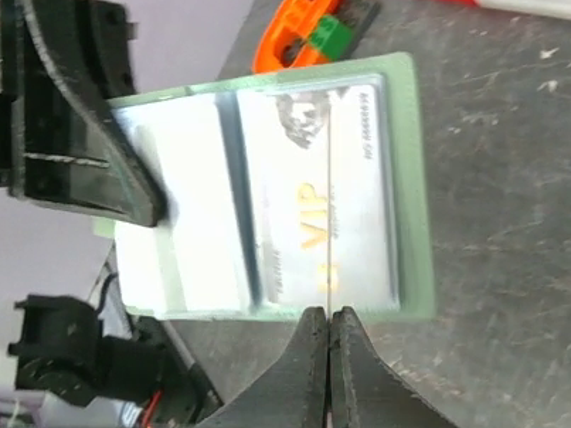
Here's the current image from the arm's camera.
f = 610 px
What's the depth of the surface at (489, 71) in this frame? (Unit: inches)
16 in, roughly.
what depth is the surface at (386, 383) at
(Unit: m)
It's roughly 0.09 m from the lens.
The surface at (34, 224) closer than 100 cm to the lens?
yes
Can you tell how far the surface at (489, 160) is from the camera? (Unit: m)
It's about 0.38 m away.
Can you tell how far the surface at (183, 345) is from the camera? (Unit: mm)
Depth: 635 mm.
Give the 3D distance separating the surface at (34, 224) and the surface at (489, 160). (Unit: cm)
Estimated: 67 cm.
